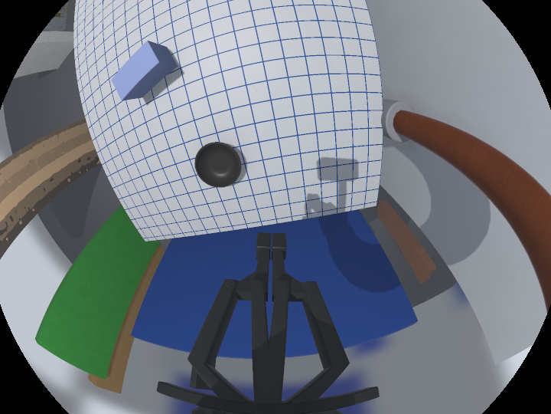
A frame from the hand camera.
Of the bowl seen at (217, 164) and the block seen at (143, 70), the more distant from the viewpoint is the bowl.
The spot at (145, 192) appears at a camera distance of 37.6 cm.
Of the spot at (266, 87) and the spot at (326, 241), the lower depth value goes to the spot at (266, 87).
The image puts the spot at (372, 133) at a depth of 31.6 cm.
